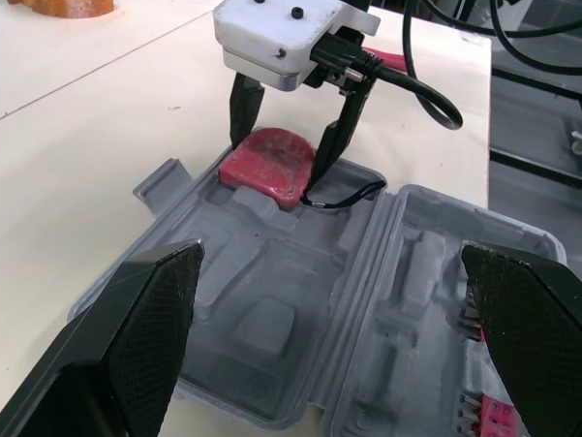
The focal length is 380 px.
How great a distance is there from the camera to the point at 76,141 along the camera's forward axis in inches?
11.80

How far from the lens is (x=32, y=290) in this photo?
20.7 cm

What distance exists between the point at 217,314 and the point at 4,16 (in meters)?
0.461

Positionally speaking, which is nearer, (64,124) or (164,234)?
(164,234)

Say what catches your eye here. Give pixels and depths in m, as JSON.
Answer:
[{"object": "tool case", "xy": [276, 310], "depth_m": 0.209}]

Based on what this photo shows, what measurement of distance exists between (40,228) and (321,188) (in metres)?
0.185

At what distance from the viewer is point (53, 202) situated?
253 mm

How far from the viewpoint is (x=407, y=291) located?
22.4cm

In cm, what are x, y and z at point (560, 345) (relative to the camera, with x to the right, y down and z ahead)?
(4.6, 2.2, 6.5)

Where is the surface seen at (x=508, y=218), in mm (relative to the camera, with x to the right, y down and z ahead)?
(155, 0, 269)

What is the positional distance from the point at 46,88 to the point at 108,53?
90 millimetres

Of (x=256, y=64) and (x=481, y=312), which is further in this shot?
(x=256, y=64)

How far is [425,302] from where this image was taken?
22.1 cm

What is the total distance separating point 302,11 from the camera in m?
0.170

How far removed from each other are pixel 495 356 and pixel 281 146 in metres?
0.221

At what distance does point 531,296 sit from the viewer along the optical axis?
0.073 metres

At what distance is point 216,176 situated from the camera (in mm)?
272

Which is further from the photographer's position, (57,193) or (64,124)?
(64,124)
